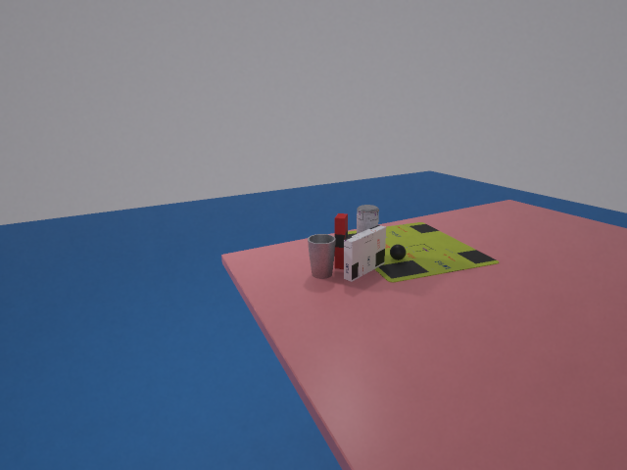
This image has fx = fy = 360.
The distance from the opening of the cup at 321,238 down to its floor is 8.7cm.
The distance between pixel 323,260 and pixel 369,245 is 11.2cm.
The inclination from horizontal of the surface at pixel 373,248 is 90°.
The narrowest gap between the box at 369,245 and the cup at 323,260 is 2.5cm.
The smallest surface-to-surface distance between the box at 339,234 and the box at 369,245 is 3.2cm.
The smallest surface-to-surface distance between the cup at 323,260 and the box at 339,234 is 1.1cm.
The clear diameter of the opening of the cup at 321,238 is 5.8cm.
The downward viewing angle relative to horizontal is 20°.
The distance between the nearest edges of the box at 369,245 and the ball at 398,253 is 2.5cm.
